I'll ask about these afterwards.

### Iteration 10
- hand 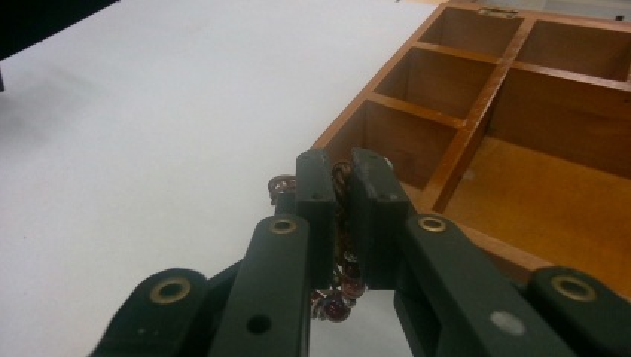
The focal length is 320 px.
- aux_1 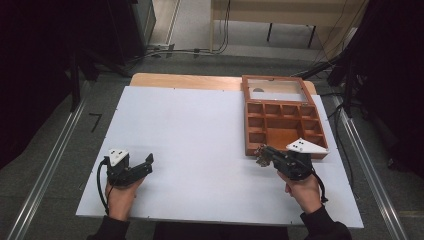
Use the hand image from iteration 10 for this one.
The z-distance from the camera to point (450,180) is sixteen centimetres.
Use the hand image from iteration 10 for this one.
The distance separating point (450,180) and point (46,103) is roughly forty centimetres.

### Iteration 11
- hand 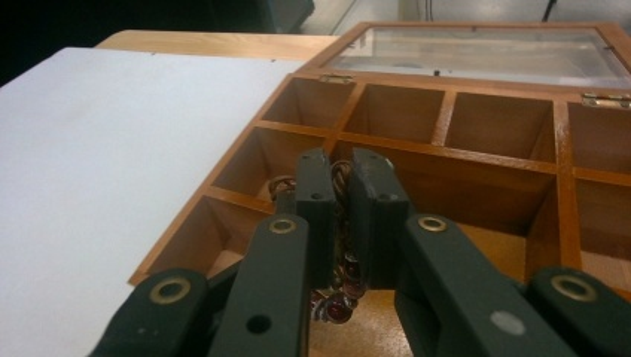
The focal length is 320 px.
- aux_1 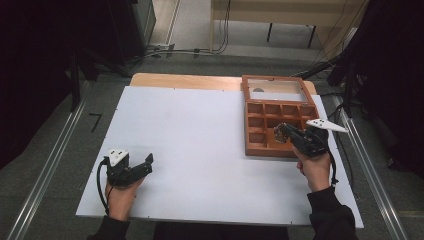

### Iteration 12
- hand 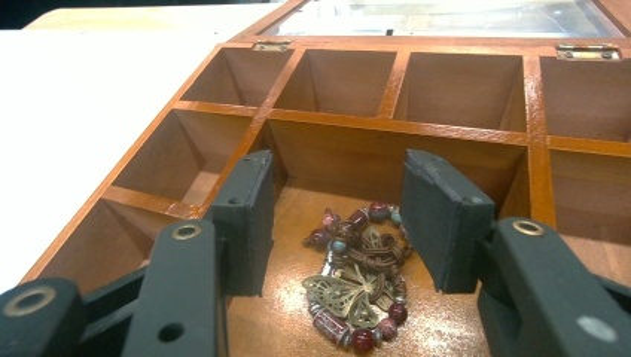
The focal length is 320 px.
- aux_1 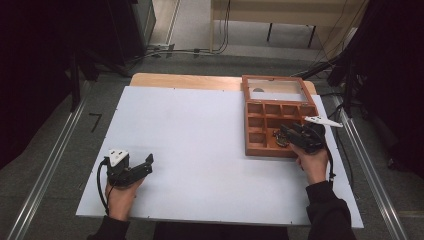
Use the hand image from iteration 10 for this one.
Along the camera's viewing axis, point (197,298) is six centimetres out.
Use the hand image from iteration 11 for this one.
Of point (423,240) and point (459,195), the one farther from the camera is point (459,195).
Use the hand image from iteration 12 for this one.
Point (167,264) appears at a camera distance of six centimetres.
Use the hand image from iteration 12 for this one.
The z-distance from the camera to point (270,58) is twenty-one centimetres.
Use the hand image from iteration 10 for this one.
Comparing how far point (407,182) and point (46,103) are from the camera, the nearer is point (407,182).
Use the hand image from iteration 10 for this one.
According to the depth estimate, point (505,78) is nineteen centimetres from the camera.
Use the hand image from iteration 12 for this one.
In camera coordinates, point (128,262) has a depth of eighteen centimetres.
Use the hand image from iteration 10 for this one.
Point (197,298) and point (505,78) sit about twenty-one centimetres from each other.
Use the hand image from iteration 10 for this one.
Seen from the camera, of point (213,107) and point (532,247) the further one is point (213,107).
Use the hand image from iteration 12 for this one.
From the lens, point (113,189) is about sixteen centimetres away.
